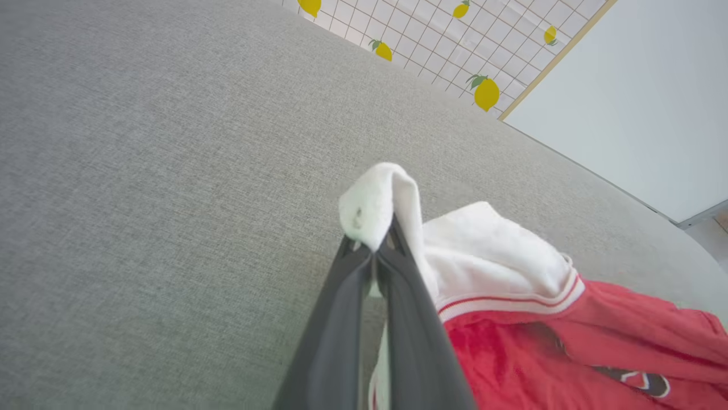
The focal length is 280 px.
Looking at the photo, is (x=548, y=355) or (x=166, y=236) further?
(x=548, y=355)

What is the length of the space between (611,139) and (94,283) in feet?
4.809

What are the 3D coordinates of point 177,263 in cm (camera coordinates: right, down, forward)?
(-9.2, 3.4, 13.5)

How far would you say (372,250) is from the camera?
0.081 meters

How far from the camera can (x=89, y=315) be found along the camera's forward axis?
0.112 m

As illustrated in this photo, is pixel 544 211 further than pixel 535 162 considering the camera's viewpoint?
No

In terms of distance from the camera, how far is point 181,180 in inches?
6.20

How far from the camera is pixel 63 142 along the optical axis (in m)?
0.145

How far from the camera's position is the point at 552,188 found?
1.042ft

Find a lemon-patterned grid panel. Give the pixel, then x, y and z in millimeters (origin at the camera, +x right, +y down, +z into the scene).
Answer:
[455, 41], at (261, -431, 770)

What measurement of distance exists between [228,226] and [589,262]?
1.030 ft

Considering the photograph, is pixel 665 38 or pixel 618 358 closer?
pixel 618 358

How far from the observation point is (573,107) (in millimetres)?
998

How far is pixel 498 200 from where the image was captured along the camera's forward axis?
0.837 ft

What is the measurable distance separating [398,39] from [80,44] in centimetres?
76.3

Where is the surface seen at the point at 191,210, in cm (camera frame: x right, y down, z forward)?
(-9.4, 0.9, 15.1)

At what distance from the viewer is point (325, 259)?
16.2cm

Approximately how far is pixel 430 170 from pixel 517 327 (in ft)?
0.438
